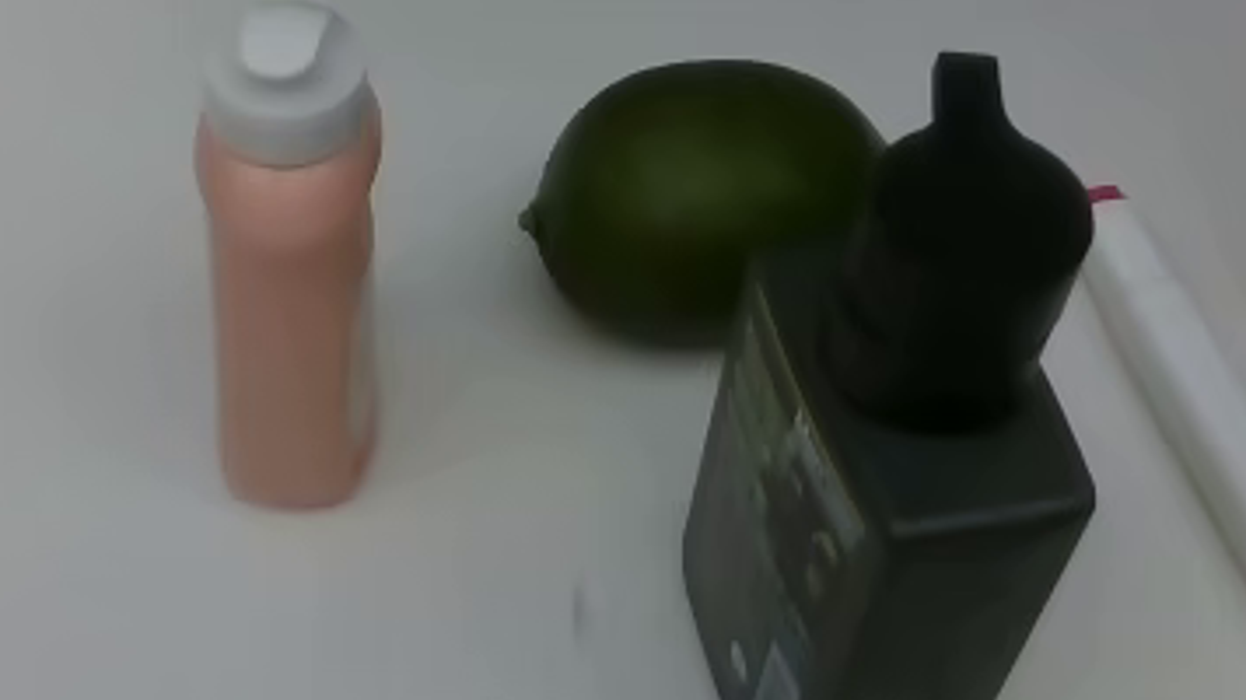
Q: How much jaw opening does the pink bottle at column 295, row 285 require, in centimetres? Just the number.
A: 2.9
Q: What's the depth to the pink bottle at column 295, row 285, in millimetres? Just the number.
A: 377
